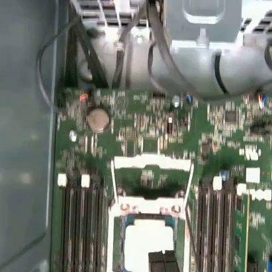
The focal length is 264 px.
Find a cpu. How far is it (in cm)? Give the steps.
Location: (139, 241)
Endpoints: (124, 248), (173, 248)
Size in pixels = 173 - 124 = 49 px
Physical size: about 4.4 cm
Depth = focal length * physical size / size in pixels = 264 * 4.4 / 49 = 23.7 cm
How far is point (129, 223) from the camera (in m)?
0.237
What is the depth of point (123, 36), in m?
0.254
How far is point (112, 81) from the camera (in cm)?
25.9
